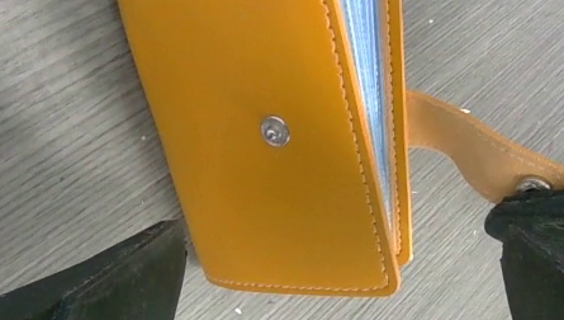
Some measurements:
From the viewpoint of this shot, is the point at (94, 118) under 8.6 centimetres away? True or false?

false

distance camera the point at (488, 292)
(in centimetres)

31.1

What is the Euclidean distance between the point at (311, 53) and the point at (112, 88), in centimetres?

7.0

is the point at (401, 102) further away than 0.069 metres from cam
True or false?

true

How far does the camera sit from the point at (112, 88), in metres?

0.174

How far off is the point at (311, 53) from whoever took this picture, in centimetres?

13.6

